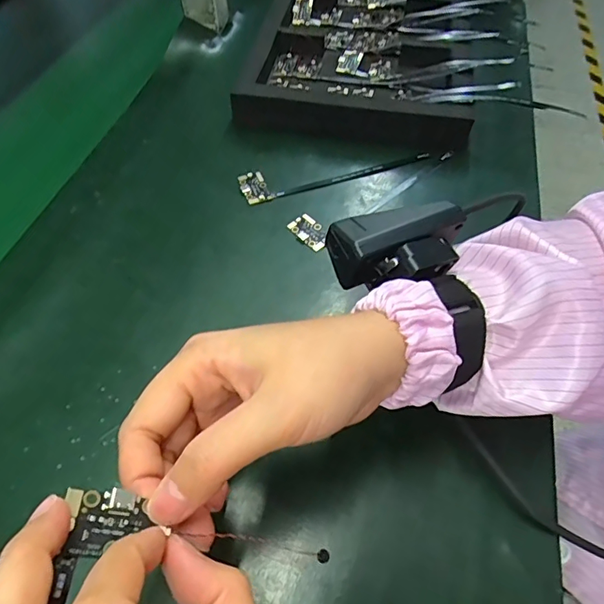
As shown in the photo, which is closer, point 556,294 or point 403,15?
point 556,294

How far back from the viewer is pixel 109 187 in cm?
38.9

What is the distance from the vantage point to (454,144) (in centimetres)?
42.5

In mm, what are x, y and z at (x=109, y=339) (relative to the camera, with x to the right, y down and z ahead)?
(-129, 25, 313)

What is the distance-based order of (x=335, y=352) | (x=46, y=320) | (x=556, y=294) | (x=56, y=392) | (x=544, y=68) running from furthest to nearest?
(x=544, y=68) → (x=46, y=320) → (x=56, y=392) → (x=556, y=294) → (x=335, y=352)

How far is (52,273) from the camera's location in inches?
13.45

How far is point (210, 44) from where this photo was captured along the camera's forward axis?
518 millimetres

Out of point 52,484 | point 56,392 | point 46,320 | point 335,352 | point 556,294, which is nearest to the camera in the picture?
point 335,352

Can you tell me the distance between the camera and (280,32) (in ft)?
1.594

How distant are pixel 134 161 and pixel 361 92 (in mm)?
224

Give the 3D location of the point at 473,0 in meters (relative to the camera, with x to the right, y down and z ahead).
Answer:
(0.204, -0.360, 0.558)

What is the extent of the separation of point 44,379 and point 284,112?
29.4 centimetres

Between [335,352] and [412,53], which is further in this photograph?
[412,53]

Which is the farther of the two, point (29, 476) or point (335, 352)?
point (29, 476)

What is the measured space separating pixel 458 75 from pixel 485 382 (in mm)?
347

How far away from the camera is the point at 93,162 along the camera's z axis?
16.00 inches

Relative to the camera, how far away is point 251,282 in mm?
344

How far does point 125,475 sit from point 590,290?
22.4 cm

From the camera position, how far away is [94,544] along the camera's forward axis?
153 millimetres

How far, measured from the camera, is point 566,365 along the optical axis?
222mm

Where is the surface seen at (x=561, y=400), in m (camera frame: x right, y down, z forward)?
(0.121, 0.046, 0.218)

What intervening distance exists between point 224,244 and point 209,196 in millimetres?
53

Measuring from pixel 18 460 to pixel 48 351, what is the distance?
0.232 ft
